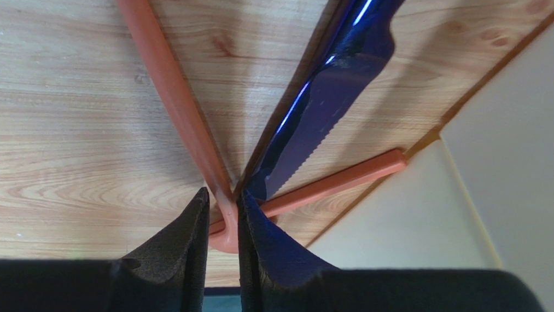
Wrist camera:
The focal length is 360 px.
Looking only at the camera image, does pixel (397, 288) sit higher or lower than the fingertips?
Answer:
In the camera image, pixel (397, 288) appears lower than the fingertips.
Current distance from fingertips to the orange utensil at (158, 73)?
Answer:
From the fingertips, the distance to the orange utensil at (158, 73) comes to 7.0 cm.
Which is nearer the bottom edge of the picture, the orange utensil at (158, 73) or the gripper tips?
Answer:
The gripper tips are nearer the bottom of the picture than the orange utensil at (158, 73).
